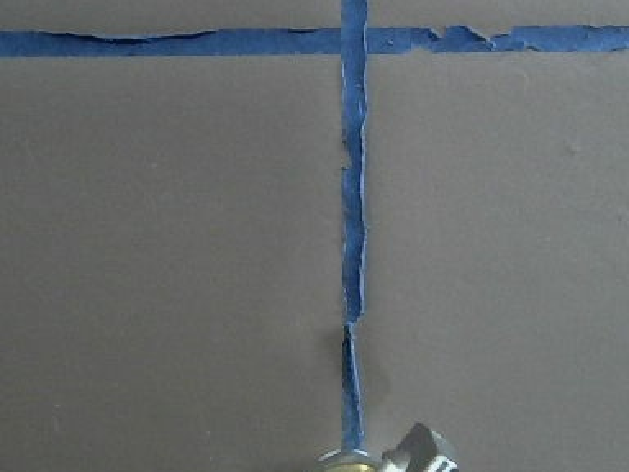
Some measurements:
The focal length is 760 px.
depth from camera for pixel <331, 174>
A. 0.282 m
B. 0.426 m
A
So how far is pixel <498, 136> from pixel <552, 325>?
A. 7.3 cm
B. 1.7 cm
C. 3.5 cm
A
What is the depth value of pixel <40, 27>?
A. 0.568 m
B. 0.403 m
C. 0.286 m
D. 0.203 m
C
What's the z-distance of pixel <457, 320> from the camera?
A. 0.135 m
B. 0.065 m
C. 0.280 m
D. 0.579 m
C
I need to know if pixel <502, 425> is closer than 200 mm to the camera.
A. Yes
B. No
B
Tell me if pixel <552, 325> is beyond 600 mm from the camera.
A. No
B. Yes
A
